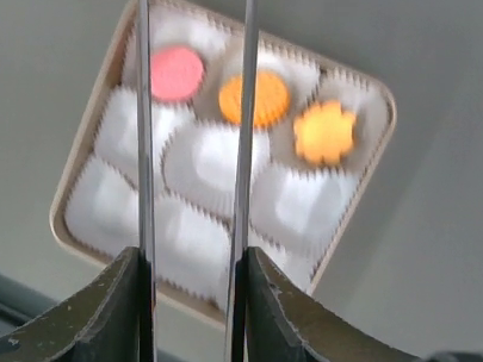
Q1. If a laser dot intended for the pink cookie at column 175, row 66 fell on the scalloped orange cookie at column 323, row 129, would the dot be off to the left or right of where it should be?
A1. right

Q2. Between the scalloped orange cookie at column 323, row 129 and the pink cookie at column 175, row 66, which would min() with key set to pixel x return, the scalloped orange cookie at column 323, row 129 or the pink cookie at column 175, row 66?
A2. the pink cookie

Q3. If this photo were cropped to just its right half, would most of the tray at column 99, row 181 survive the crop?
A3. no

